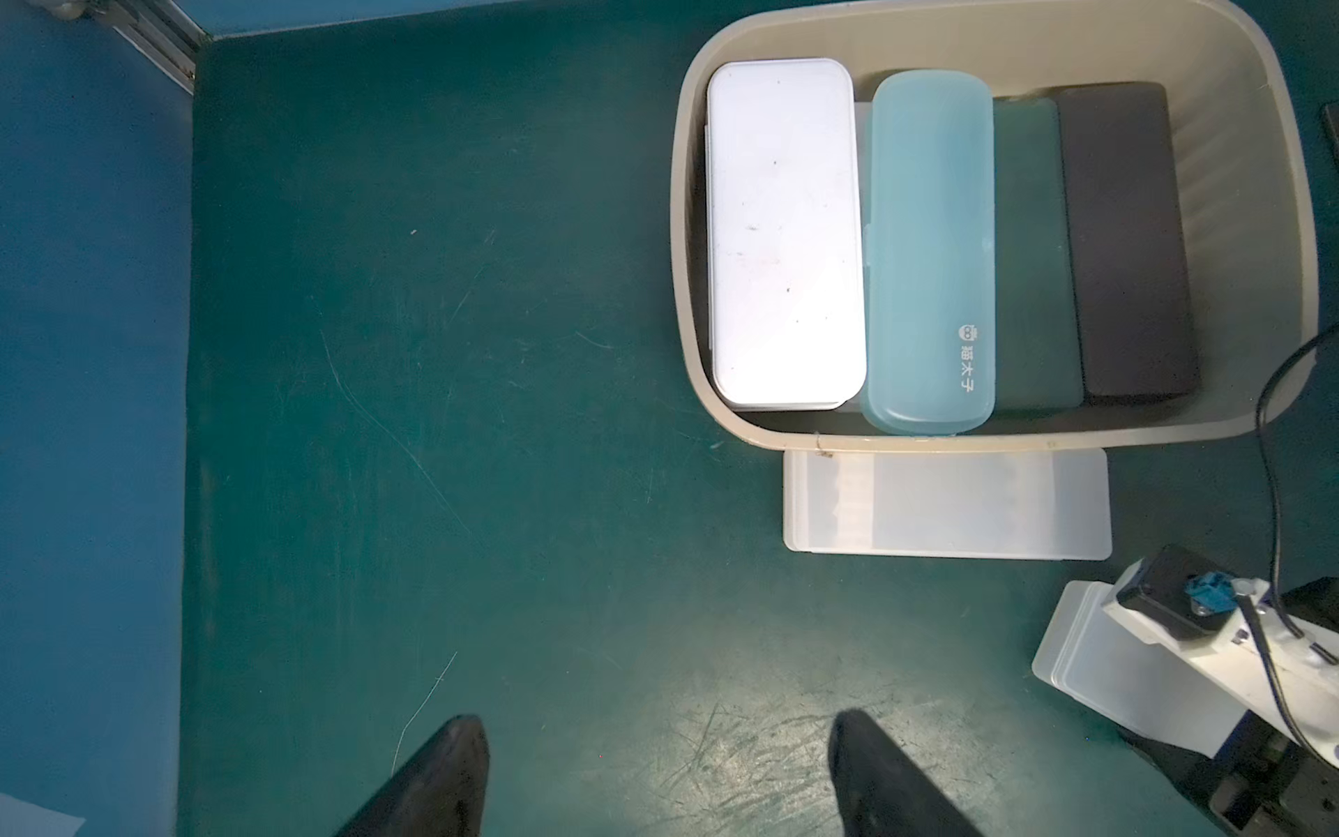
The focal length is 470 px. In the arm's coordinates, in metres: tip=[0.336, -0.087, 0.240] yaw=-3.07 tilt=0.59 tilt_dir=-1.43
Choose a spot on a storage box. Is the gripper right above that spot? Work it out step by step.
Storage box: pixel (685, 254)
Going straight down, the gripper lands at: (678, 554)
Error right in the picture: about 0.007 m
Error up in the picture: about 0.169 m
Picture right, in the arm's axes = (cos(yaw), sin(yaw)) = (cos(-3.07), sin(-3.07)) = (-0.997, -0.072)
Picture up, in the arm's axes = (-sin(yaw), cos(yaw)) = (0.072, -0.997)
Move = error right * picture right + error up * picture up = 0.007 * (-0.997, -0.072) + 0.169 * (0.072, -0.997) = (0.005, -0.169) m
New position = tip + move = (0.336, -0.087) + (0.005, -0.169) = (0.341, -0.256) m
Length of the move = sqrt(0.005^2 + (-0.169)^2) = 0.169 m
Lined up (within 0.02 m)? 0.169 >= 0.02, so no
